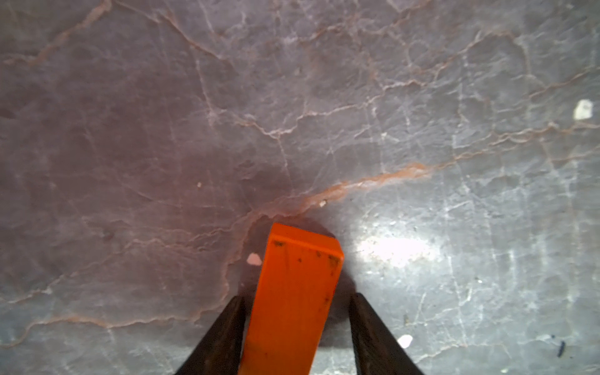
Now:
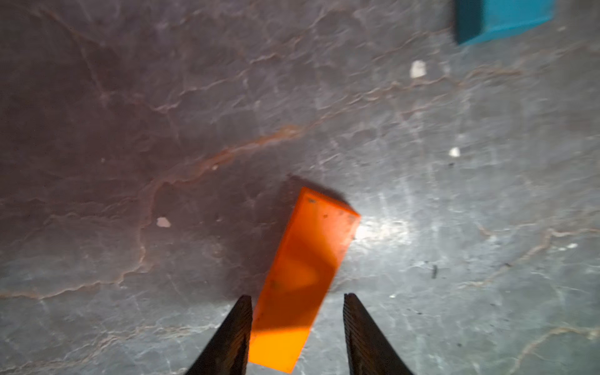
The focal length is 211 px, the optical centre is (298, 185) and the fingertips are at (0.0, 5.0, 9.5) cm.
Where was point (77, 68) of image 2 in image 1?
[188, 82]
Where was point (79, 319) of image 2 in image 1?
[145, 354]
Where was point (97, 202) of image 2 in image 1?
[185, 230]
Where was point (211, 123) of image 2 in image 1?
[327, 153]
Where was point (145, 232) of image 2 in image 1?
[232, 268]
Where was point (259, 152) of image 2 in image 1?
[376, 191]
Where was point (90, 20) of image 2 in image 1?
[211, 29]
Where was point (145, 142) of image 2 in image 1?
[249, 169]
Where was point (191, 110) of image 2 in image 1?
[307, 137]
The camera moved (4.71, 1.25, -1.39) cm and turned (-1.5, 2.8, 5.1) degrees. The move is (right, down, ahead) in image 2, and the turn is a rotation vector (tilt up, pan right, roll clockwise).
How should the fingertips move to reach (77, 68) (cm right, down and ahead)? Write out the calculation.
Same point in image 1: (188, 82)
Lens distortion: small
With the camera's turn undone = (188, 82) rotated by (1.5, -2.8, -5.1) degrees = (164, 83)
Parallax in x = 164 - 77 = 87 px
Pixels from centre = 164 - 298 = -134 px
Depth = (focal length · move right - pixels from centre · move ahead) / parallax = (211 · 4.71 - (-134) · (-1.39)) / 87 = (993.81 - 186.26) / 87 = 807.55 / 87 = 9.3 cm
Right of the camera ≈ -9.8 cm
Down from the camera ≈ -4.9 cm
Offset = (right, down, depth) - fingertips = (-9.8, -4.9, 9.3) - (0.0, 5.0, 9.5) = (-9.8, -9.9, -0.2) cm
Would closing now pinch that exact spot? no
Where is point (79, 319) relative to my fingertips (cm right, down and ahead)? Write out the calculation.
Same point in image 1: (145, 354)
Lens distortion: small
With the camera's turn undone = (145, 354) rotated by (1.5, -2.8, -5.1) degrees = (148, 364)
Parallax in x = 148 - 79 = 69 px
Pixels from centre = 148 - 298 = -150 px
Depth = (focal length · move right - pixels from centre · move ahead) / parallax = (211 · 4.71 - (-150) · (-1.39)) / 69 = (993.81 - 208.5) / 69 = 785.31 / 69 = 11.4 cm
Right of the camera ≈ -11.9 cm
Down from the camera ≈ 6.8 cm
Offset = (right, down, depth) - fingertips = (-11.9, 6.8, 11.4) - (0.0, 5.0, 9.5) = (-11.9, 1.8, 1.9) cm
Would closing now pinch that exact spot? no
